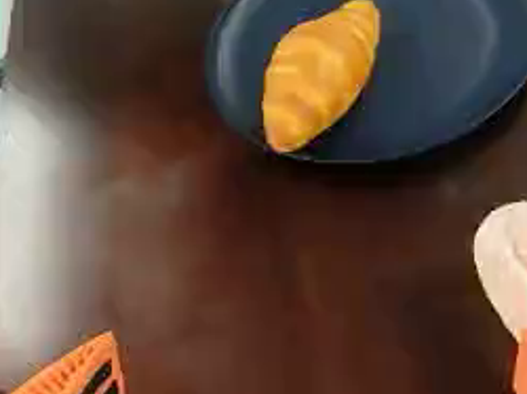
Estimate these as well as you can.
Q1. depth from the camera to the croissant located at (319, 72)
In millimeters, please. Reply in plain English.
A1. From the viewpoint of this photo, the croissant located at (319, 72) is 328 mm away.

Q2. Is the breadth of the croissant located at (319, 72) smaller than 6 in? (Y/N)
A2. Y

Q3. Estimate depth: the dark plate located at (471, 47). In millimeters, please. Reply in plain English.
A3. The dark plate located at (471, 47) appears at a camera distance of 371 mm.

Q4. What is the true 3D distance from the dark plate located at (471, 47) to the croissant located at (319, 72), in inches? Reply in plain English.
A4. The Euclidean distance from the dark plate located at (471, 47) to the croissant located at (319, 72) measures 4.9 in.

